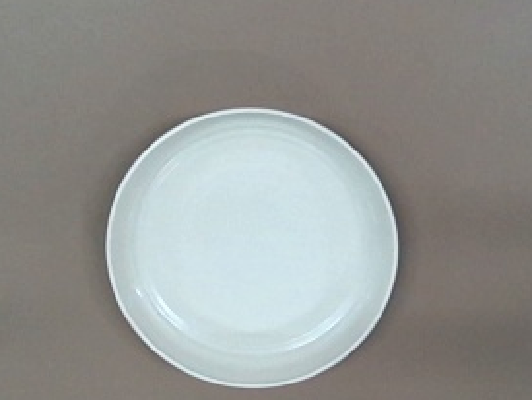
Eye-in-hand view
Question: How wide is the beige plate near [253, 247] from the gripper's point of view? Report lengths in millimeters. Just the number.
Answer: 199

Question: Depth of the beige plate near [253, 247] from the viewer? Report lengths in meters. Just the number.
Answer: 0.529

